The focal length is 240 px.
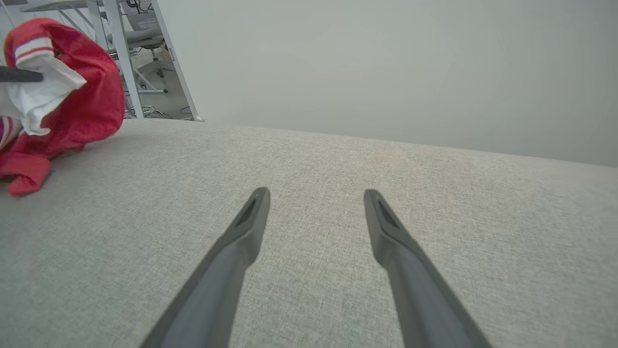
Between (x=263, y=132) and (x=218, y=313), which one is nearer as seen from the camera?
(x=218, y=313)

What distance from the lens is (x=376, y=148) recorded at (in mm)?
314

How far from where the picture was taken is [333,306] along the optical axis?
14.2cm

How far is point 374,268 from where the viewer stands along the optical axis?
0.161 m

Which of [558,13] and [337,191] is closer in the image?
[337,191]

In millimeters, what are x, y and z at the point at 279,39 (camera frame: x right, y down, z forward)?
(-67, -301, 530)

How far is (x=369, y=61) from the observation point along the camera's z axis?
47.2 centimetres

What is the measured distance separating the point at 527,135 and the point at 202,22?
76.5cm

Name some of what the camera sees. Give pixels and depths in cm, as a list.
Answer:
- wall (386, 63): 46.1 cm

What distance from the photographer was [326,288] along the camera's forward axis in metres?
0.152

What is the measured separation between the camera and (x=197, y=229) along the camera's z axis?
20.1cm

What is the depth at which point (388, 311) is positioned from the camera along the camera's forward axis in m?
0.138

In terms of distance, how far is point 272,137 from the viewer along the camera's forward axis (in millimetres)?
360

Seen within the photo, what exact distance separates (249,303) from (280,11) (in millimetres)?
547

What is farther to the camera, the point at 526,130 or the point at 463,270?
the point at 526,130

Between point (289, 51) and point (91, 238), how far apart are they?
495 millimetres

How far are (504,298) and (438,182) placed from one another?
11.8cm

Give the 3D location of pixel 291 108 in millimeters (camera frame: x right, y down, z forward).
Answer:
(-46, -170, 623)
